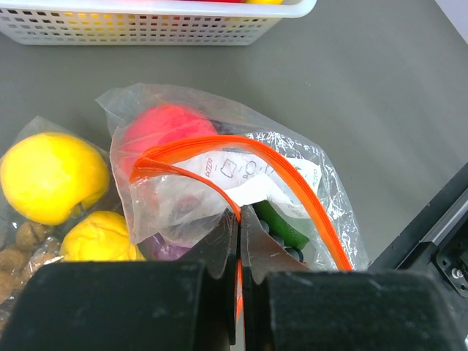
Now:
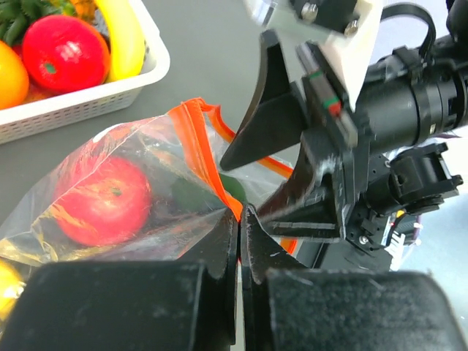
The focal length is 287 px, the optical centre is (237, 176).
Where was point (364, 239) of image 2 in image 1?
[458, 273]
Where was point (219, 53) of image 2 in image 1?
[354, 18]
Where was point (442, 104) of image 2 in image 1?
out of view
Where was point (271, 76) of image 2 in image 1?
moved
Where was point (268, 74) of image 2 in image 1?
moved
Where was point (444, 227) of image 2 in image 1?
out of view
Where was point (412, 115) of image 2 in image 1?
out of view
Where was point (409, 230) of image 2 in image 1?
out of view
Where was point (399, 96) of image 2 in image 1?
out of view
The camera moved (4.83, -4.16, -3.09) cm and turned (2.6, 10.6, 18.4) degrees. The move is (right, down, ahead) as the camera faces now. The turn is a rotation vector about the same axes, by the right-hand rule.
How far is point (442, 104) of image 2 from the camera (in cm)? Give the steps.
Match in image 1: out of view, so can't triangulate
Depth: about 15.5 cm
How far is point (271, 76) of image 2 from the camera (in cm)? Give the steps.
Match in image 1: it moved, so can't triangulate
Depth: about 19.1 cm
